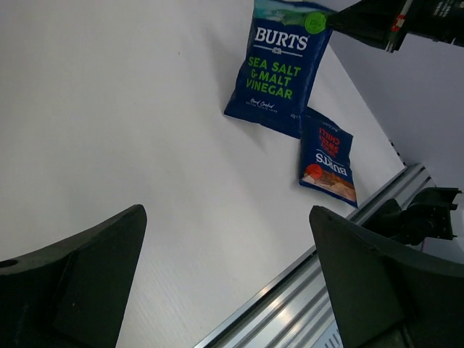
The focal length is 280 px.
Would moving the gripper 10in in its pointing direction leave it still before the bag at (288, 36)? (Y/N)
Y
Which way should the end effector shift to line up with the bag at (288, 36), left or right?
right
